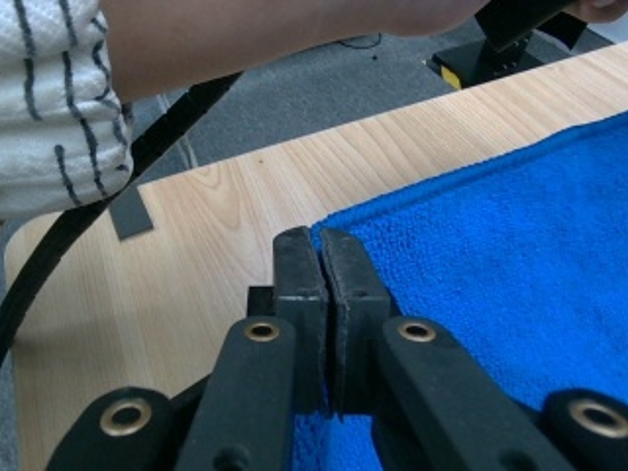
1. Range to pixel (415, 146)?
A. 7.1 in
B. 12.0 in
B
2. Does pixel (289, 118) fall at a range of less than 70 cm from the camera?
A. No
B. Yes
A
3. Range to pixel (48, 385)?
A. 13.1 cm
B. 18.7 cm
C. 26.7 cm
B
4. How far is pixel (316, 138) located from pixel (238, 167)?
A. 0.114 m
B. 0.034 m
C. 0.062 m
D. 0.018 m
C
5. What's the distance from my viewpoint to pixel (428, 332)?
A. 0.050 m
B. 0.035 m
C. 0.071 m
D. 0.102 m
C
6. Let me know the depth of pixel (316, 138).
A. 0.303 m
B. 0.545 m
A
